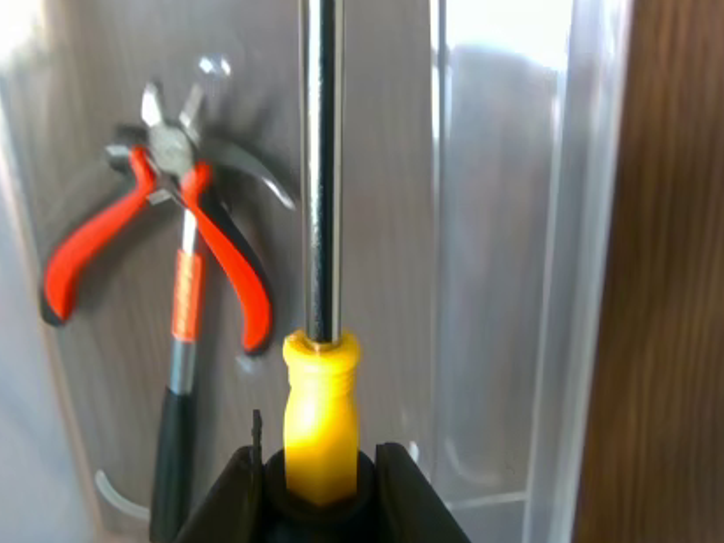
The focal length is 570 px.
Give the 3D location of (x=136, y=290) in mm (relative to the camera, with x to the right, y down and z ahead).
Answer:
(-92, 8, 223)

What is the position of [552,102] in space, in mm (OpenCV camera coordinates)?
(72, -64, 225)

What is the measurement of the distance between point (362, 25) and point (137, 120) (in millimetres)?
88

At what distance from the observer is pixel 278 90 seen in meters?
0.21

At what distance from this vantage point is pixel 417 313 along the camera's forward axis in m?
0.24

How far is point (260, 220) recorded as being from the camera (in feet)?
0.72

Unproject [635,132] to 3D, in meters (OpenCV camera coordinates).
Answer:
(0.106, -0.054, 0.233)

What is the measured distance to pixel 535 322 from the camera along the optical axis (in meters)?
0.25

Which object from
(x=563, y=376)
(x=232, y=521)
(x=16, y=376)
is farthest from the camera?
(x=563, y=376)

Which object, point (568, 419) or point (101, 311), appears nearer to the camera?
point (101, 311)

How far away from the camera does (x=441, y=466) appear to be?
0.889 ft

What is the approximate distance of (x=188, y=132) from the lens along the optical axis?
176 mm

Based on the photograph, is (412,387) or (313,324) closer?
(313,324)

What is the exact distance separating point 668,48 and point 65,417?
11.22 inches

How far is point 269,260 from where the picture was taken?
22.6 centimetres

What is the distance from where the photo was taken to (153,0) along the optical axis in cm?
19.3

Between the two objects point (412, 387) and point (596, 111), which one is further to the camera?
point (412, 387)

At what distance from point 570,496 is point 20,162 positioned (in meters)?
0.29

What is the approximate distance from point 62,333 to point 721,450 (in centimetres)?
31.2

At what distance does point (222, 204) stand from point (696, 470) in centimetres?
26.4

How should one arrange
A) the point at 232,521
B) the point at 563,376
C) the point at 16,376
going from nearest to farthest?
the point at 232,521, the point at 16,376, the point at 563,376

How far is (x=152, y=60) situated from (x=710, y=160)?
0.22m

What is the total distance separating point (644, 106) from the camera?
23.1cm
